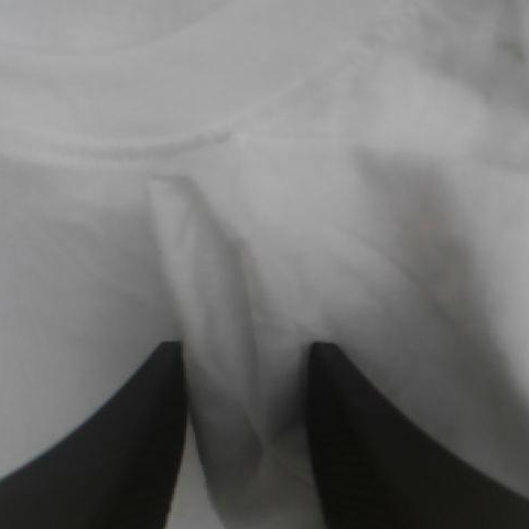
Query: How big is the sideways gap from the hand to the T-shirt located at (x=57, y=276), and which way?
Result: Left 4.6 cm
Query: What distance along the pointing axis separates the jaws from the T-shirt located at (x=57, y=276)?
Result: Approximately 1.8 cm
